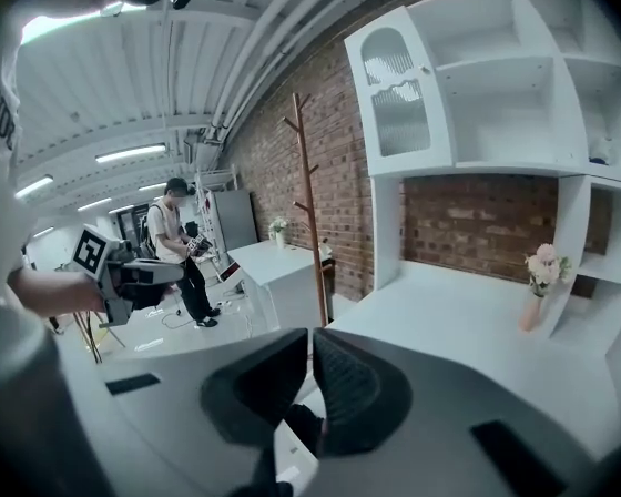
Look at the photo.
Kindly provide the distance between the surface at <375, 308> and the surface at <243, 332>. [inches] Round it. Taking depth into account, the surface at <375, 308> and the surface at <243, 332> are 58 inches apart.
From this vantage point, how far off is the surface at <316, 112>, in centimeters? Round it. The surface at <316, 112> sits 103 centimeters from the camera.
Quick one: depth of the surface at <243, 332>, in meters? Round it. From the viewpoint of this photo, the surface at <243, 332> is 1.56 meters away.
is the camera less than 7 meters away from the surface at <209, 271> yes
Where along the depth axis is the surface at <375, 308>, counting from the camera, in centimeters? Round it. The range from the camera to the surface at <375, 308> is 61 centimeters.
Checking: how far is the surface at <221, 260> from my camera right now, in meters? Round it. From where the picture was taken, the surface at <221, 260> is about 2.47 meters away.
